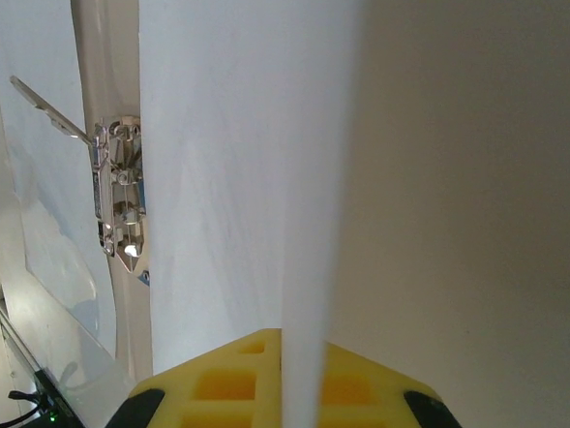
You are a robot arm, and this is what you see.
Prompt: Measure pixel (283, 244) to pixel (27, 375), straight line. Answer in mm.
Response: The distance is about 663 millimetres.

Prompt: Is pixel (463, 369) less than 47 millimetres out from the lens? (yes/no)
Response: No

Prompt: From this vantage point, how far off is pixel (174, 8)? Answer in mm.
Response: 159 millimetres, roughly.

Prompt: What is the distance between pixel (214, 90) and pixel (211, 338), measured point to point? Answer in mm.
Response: Best guess: 124 millimetres.

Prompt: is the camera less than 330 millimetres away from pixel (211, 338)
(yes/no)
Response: Yes

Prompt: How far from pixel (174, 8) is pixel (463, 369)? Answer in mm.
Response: The distance is about 172 millimetres.

